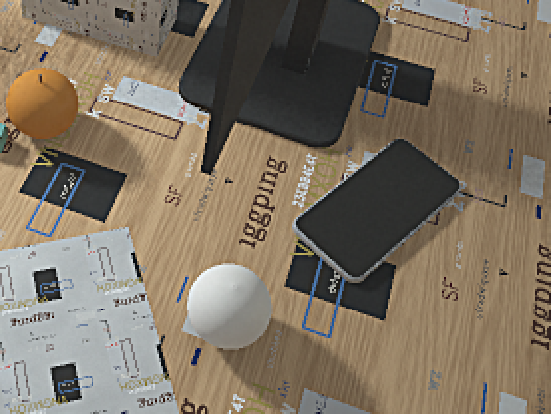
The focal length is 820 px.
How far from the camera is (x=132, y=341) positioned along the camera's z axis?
67.3 centimetres

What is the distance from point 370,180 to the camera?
797 millimetres

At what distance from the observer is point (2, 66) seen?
0.805 m

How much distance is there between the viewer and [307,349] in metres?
0.700

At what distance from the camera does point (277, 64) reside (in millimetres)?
856
